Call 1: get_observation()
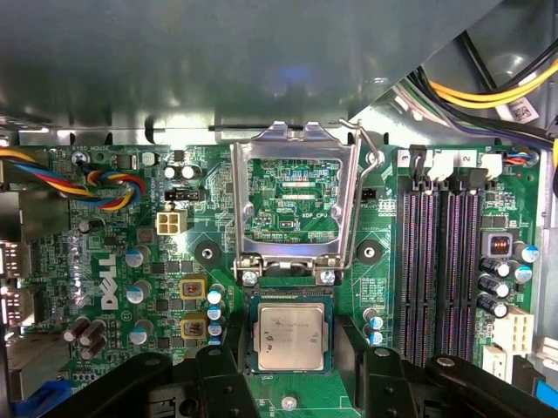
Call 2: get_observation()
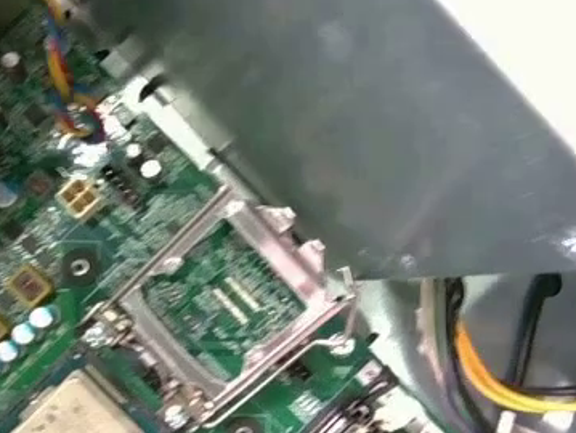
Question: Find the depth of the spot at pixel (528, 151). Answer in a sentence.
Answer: Looking through the camera, the spot at pixel (528, 151) is about 7.9 cm away.

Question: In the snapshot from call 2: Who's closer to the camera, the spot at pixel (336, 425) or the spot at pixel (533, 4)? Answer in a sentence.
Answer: Between the spot at pixel (336, 425) and the spot at pixel (533, 4), the one more in the foreground is the spot at pixel (533, 4).

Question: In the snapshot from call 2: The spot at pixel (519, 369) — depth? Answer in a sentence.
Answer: By my estimate, the spot at pixel (519, 369) is 22.6 cm from the camera.

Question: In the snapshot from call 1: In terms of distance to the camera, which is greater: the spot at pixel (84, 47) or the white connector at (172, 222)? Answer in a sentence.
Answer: Of the pair the spot at pixel (84, 47) and the white connector at (172, 222), the one farther out is the white connector at (172, 222).

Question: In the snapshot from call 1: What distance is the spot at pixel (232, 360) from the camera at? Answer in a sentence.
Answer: The camera is separated from the spot at pixel (232, 360) by 10.3 cm.

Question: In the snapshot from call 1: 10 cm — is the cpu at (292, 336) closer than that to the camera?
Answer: no

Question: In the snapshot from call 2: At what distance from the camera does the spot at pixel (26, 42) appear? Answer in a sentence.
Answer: The camera sees the spot at pixel (26, 42) at a depth of 20.3 cm.

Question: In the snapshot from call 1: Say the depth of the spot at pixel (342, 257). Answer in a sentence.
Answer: The estimated depth of the spot at pixel (342, 257) from the camera is 15.8 cm.

